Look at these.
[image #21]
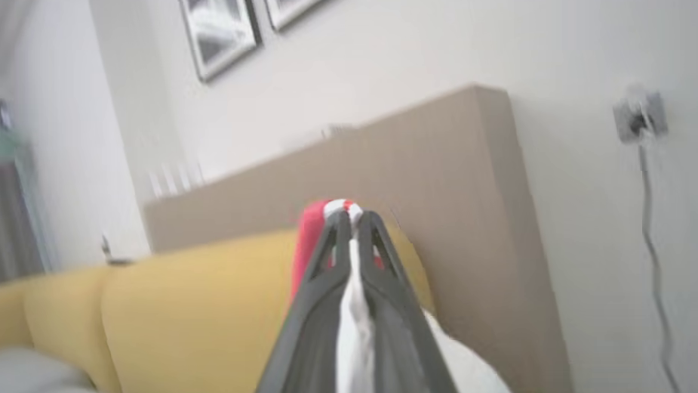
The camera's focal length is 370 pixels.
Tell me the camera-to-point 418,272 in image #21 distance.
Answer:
About 765 mm
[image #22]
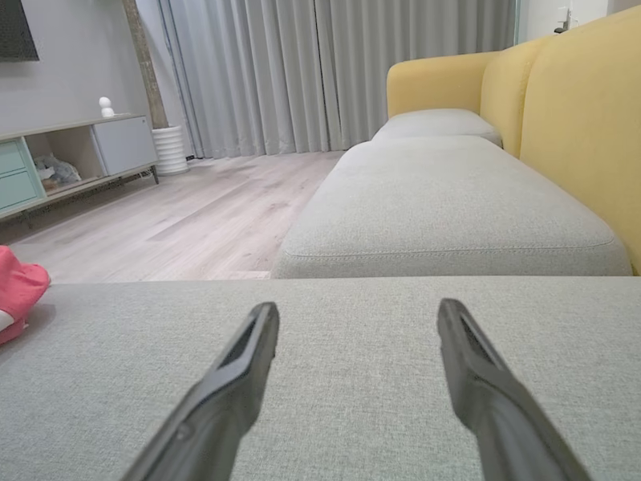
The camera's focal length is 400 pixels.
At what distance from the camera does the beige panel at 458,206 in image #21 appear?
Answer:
About 766 mm
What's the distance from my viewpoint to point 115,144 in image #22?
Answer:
About 2713 mm
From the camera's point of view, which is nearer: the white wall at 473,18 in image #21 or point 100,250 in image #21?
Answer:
The white wall at 473,18 in image #21
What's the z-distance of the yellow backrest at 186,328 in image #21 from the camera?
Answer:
About 892 mm
